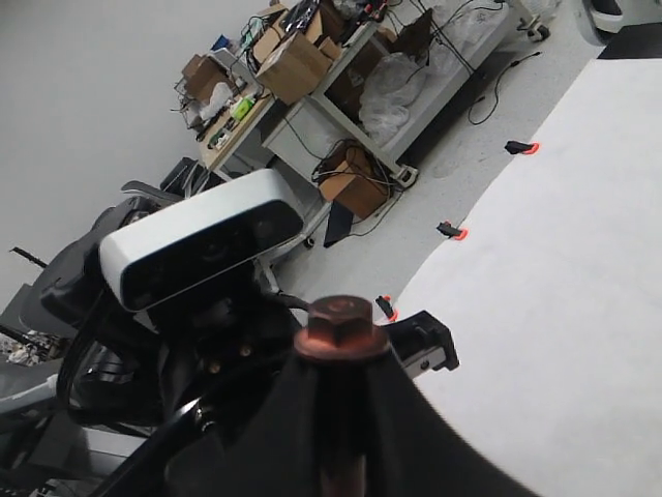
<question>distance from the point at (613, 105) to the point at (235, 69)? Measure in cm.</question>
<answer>236.5cm</answer>
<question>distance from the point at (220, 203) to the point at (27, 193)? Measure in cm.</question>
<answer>378.0cm</answer>
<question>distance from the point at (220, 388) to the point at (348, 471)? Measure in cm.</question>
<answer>14.1cm</answer>
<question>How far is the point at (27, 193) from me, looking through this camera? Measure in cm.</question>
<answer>343.5cm</answer>
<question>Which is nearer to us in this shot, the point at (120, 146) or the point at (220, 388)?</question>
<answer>the point at (220, 388)</answer>
